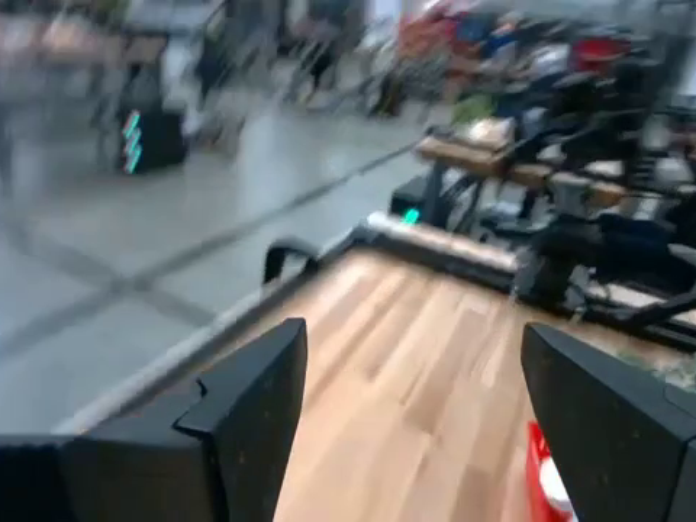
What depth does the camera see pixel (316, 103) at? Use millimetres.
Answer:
approximately 5659 mm
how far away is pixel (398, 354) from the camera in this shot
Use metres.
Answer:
approximately 0.632 m
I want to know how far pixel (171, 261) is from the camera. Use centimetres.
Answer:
approximately 244.7 cm
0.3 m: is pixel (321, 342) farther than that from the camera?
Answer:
yes
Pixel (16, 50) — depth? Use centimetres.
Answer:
approximately 293.7 cm
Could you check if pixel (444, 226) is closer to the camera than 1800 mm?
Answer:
no
